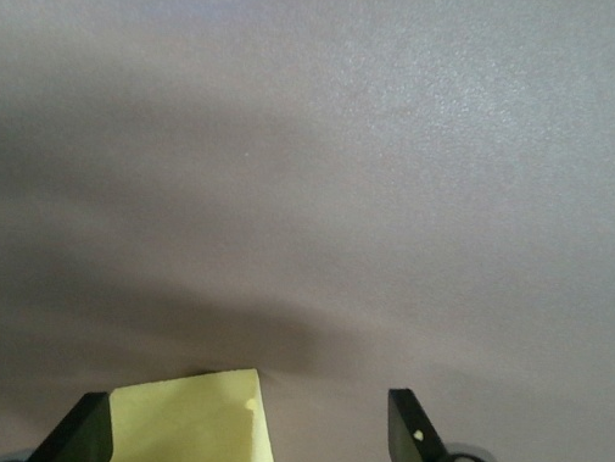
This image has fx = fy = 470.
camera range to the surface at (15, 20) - 14.7 centimetres
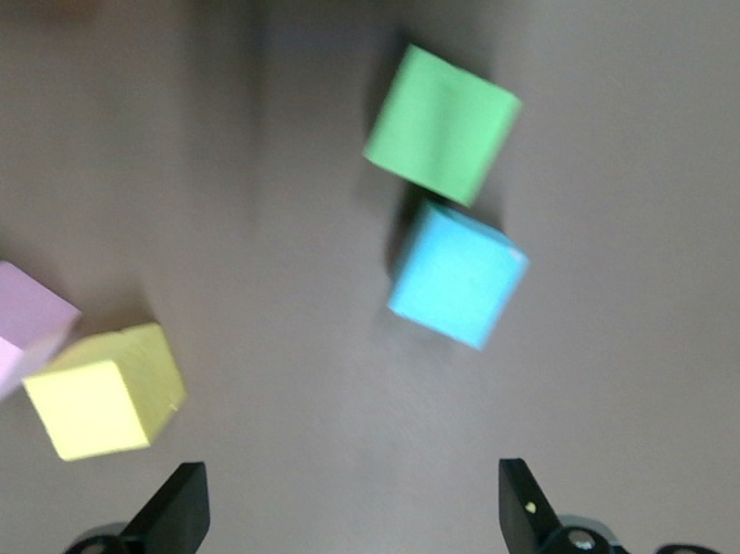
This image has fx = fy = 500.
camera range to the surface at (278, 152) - 31.6 centimetres
